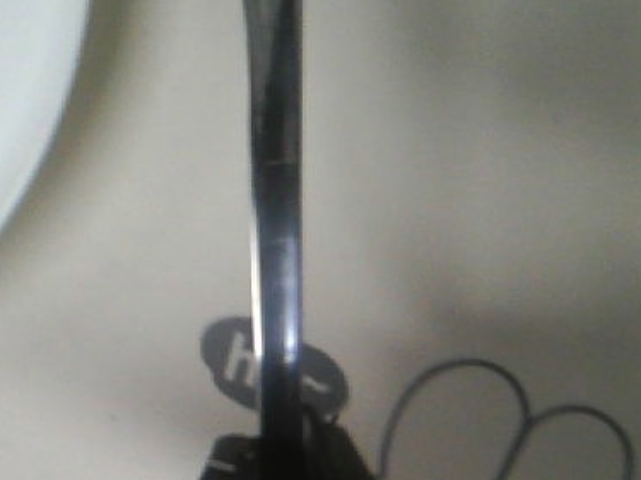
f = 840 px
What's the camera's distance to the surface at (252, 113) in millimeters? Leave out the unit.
99

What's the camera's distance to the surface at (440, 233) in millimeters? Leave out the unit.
171

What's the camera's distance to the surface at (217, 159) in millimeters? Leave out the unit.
170

